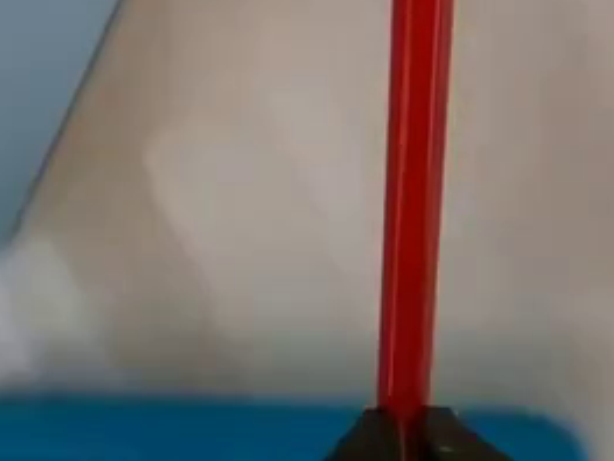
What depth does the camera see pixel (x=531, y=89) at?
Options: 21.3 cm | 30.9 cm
21.3 cm
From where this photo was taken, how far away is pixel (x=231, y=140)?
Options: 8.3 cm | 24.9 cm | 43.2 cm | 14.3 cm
24.9 cm
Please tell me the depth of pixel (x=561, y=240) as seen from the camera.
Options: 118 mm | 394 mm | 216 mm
216 mm
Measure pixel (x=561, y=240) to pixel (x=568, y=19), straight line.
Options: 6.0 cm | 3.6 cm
6.0 cm
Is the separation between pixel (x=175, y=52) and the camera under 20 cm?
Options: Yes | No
No
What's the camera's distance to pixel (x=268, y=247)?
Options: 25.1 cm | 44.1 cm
25.1 cm
